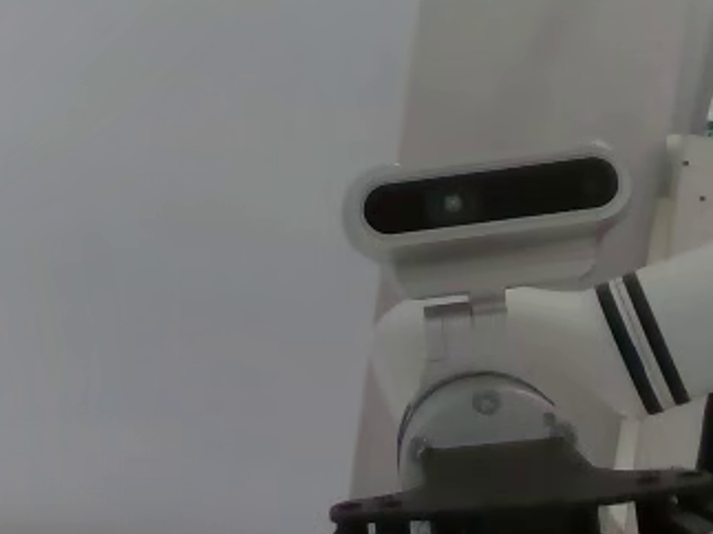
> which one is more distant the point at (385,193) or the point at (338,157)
the point at (338,157)
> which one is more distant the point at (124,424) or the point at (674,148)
the point at (674,148)
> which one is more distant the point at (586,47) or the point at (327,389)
the point at (586,47)
